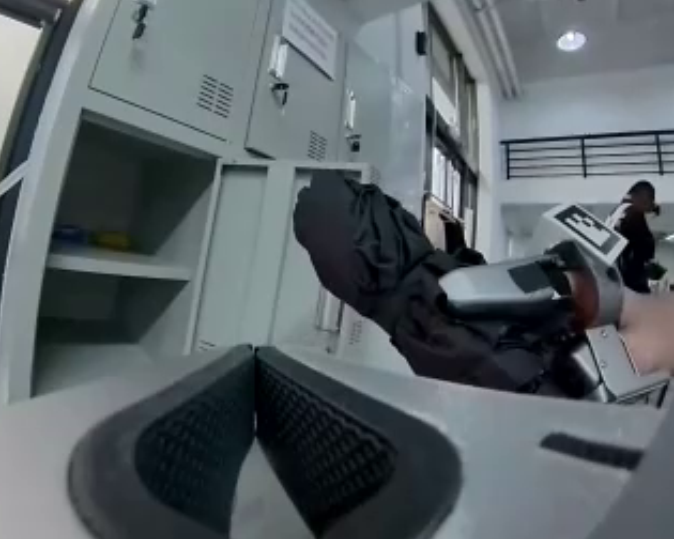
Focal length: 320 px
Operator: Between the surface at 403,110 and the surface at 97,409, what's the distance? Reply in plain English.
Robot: The segment joining the surface at 403,110 and the surface at 97,409 has a length of 1321 mm.
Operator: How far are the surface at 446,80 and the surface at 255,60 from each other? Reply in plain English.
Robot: The surface at 446,80 and the surface at 255,60 sit about 4763 mm from each other.
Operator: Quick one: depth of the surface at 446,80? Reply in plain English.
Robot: From where the picture was taken, the surface at 446,80 is about 4277 mm away.
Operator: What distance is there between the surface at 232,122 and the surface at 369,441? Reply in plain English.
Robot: Going straight from the surface at 232,122 to the surface at 369,441 covers 551 mm.
